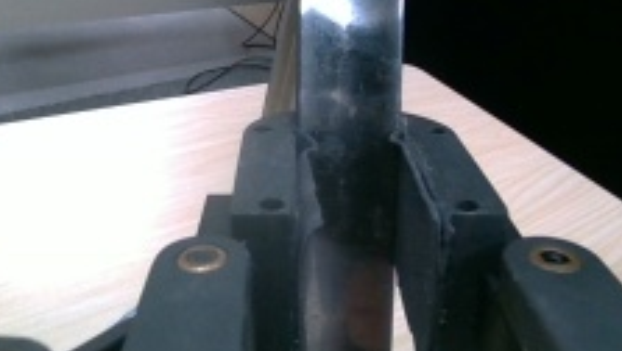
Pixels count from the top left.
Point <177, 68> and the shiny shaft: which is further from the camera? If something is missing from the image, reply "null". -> point <177, 68>
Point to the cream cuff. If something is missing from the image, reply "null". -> null
